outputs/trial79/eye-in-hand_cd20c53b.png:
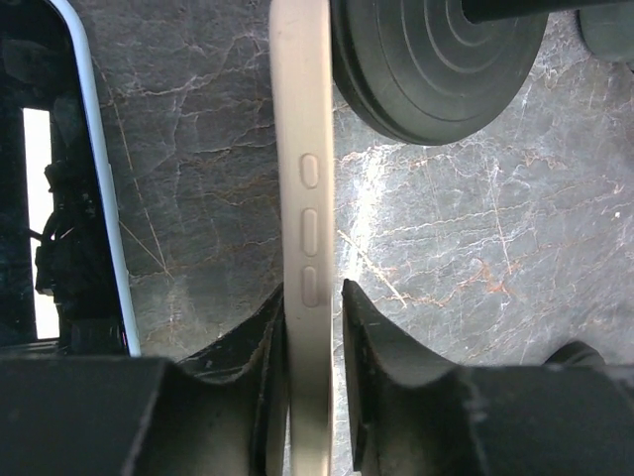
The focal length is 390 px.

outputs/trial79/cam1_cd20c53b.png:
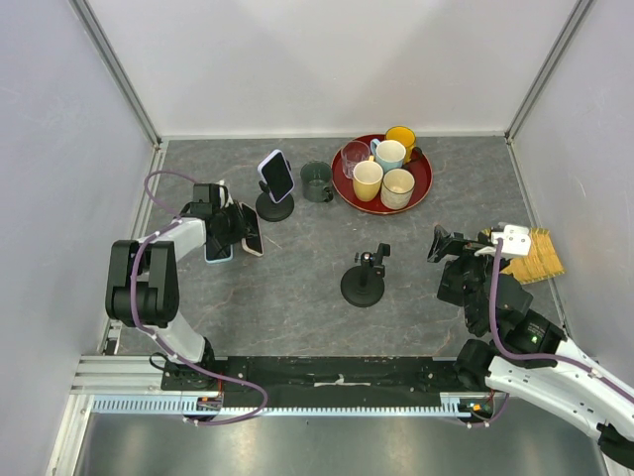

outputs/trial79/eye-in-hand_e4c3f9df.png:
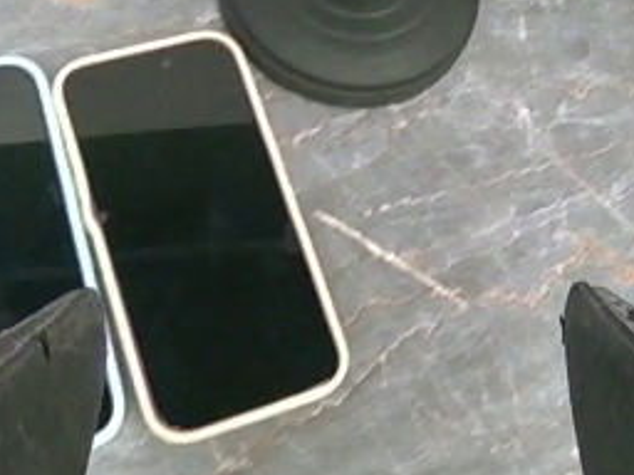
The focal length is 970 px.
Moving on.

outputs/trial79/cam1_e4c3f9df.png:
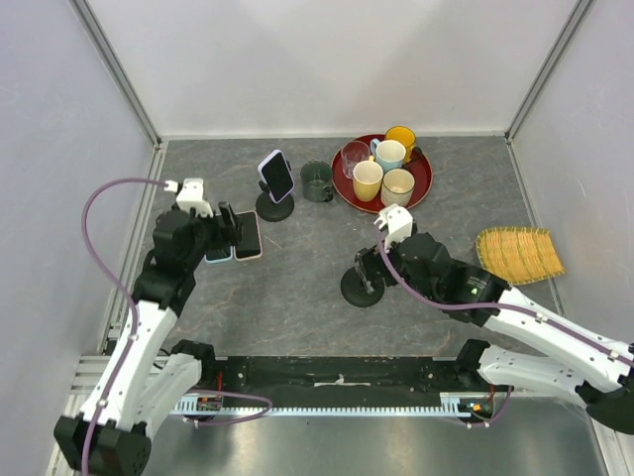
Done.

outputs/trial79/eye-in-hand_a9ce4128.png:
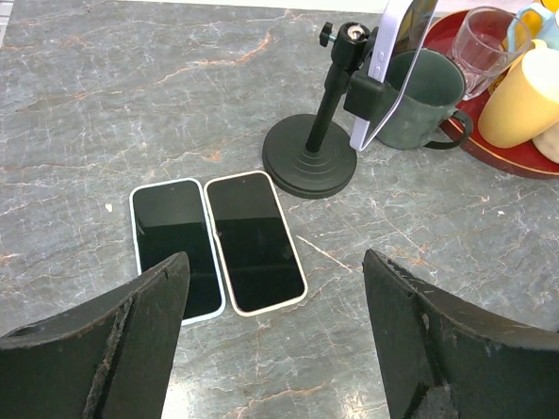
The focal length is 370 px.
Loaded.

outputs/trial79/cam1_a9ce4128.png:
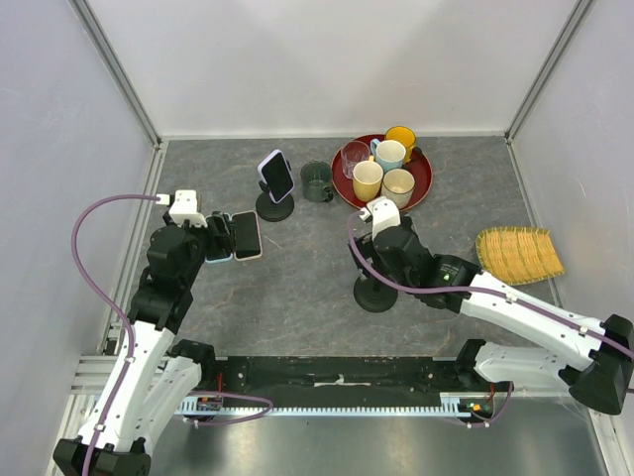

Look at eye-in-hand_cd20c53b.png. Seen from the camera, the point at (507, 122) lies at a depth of 20.6 cm.
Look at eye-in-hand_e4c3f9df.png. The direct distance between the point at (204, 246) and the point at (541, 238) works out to 13.7 cm.
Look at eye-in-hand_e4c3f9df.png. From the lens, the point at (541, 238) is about 39.5 cm away.
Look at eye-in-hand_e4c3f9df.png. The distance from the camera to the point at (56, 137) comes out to 36.3 cm.
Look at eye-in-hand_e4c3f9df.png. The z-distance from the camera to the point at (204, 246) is 36.1 cm.
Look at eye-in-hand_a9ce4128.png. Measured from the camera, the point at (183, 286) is 14.1 cm away.
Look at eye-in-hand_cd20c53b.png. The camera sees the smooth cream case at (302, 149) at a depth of 8.9 cm.
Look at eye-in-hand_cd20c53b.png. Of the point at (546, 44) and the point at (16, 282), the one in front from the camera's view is the point at (16, 282).
